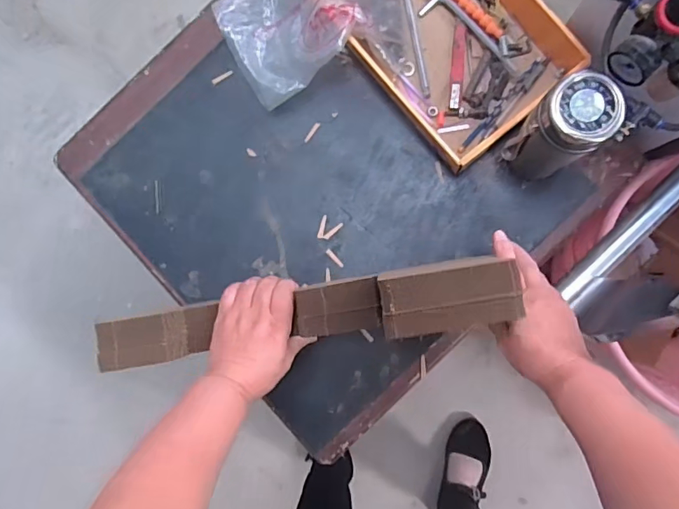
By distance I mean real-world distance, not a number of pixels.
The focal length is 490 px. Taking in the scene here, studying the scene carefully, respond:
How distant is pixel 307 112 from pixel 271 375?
365 mm

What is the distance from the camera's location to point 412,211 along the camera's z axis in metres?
0.644

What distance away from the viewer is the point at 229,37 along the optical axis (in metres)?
0.619

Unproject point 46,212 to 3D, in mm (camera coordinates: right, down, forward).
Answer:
(-716, -105, 1231)

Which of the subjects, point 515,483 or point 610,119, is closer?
point 610,119

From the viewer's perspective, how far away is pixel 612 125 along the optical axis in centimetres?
42.5

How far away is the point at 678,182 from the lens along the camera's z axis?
0.559 m

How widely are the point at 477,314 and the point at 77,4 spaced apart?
1.303 meters

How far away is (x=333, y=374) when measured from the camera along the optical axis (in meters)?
0.648

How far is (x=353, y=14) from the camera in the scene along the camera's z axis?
573 millimetres

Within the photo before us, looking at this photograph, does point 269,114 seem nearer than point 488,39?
No

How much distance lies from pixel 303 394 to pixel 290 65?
0.429 metres

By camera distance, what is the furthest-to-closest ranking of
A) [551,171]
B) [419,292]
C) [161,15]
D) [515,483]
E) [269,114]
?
[161,15], [515,483], [269,114], [551,171], [419,292]

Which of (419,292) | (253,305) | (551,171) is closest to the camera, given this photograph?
(419,292)

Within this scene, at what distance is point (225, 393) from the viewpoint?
43.6cm

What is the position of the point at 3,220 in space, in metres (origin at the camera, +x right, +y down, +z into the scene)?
(-0.837, -0.088, 1.261)

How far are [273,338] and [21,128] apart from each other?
112.5cm

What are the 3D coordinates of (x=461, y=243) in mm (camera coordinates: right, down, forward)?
(162, -16, 633)

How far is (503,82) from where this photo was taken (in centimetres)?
61.7

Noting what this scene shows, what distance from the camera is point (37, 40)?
4.054ft

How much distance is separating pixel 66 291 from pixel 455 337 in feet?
3.206
